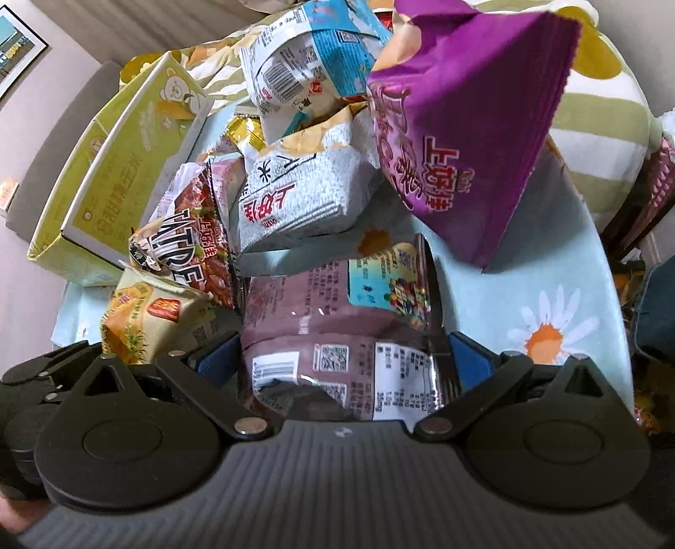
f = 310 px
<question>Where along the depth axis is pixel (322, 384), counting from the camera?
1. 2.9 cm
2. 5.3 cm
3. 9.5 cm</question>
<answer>3.</answer>
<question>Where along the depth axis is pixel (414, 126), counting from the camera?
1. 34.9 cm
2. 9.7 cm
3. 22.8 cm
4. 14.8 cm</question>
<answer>2.</answer>
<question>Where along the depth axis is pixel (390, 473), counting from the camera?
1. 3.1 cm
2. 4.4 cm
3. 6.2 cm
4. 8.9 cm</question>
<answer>2.</answer>
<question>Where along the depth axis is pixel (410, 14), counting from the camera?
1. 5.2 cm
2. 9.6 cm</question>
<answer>2.</answer>
